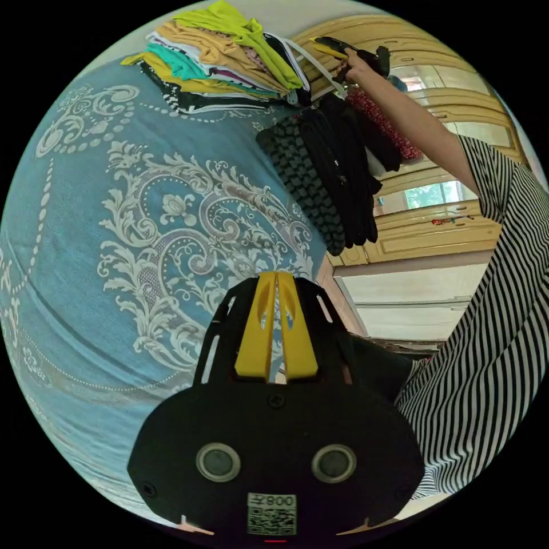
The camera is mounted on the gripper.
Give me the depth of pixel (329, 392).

4.9 centimeters

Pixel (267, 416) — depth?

4.2 centimeters

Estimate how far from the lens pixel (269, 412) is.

4.3 centimeters

